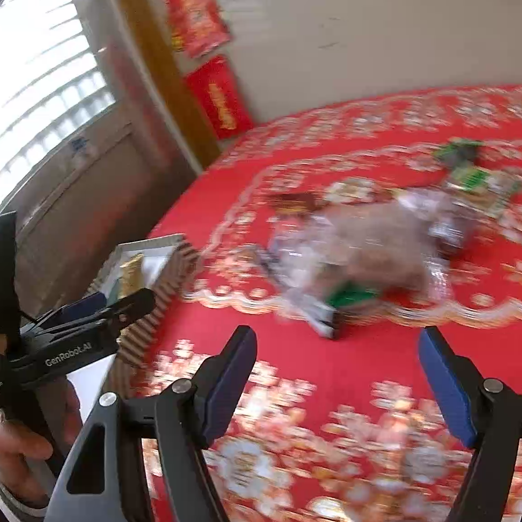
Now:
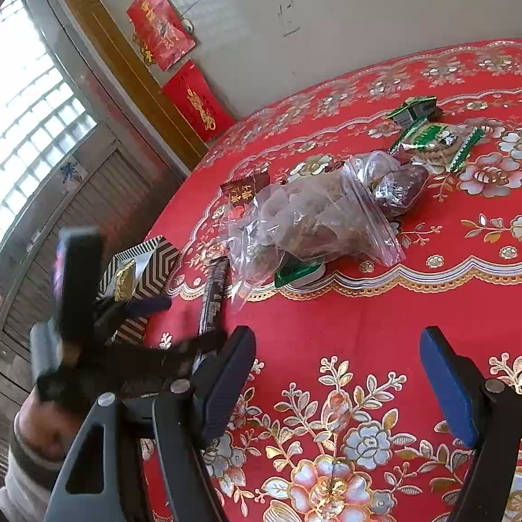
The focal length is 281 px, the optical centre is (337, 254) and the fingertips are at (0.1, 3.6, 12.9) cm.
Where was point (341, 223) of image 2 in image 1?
[404, 256]
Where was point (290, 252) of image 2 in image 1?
[353, 277]
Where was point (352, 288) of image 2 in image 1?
[406, 317]
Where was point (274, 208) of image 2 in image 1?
[343, 232]
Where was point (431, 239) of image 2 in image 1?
[476, 279]
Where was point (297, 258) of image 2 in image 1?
[357, 284]
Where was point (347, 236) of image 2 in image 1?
[408, 268]
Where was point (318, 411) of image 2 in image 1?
[374, 433]
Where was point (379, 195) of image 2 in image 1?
[437, 232]
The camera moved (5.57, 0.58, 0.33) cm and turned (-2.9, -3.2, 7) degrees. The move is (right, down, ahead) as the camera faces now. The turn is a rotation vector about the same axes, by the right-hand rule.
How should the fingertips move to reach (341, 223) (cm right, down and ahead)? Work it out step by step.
Match in image 1: (404, 256)
Lens distortion: small
Without the rotation = (404, 256) rotated by (2.9, 3.2, -7) degrees = (420, 232)
Parallax in x = 420 - 341 = 79 px
Pixels from centre = 420 - 337 = 83 px
Depth = (focal length × move right - pixels from centre × move ahead) / parallax = (281 × 5.57 - 83 × 0.33) / 79 = (1565.17 - 27.39) / 79 = 1537.78 / 79 = 19.5 cm
Right of the camera = (x - centre x) × depth / focal length = (341 - 337) × 19.5 / 281 = 0.3 cm
Down from the camera = (y - centre y) × depth / focal length = (223 - 254) × 19.5 / 281 = -2.2 cm
From the fingertips = (right, down, depth) - fingertips = (0.3, -2.2, 19.5) - (0.1, 3.6, 12.9) = (0.2, -5.8, 6.6) cm
Would closing now pinch that exact spot? no
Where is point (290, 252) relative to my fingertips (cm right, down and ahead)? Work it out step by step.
Match in image 1: (353, 277)
Lens distortion: small
Without the rotation = (353, 277) rotated by (2.9, 3.2, -7) degrees = (371, 260)
Parallax in x = 371 - 290 = 81 px
Pixels from centre = 371 - 337 = 34 px
Depth = (focal length × move right - pixels from centre × move ahead) / parallax = (281 × 5.57 - 34 × 0.33) / 81 = (1565.17 - 11.22) / 81 = 1553.95 / 81 = 19.2 cm
Right of the camera = (x - centre x) × depth / focal length = (290 - 337) × 19.2 / 281 = -3.2 cm
Down from the camera = (y - centre y) × depth / focal length = (252 - 254) × 19.2 / 281 = -0.1 cm
From the fingertips = (right, down, depth) - fingertips = (-3.2, -0.1, 19.2) - (0.1, 3.6, 12.9) = (-3.3, -3.7, 6.3) cm
Would closing now pinch that exact spot? no
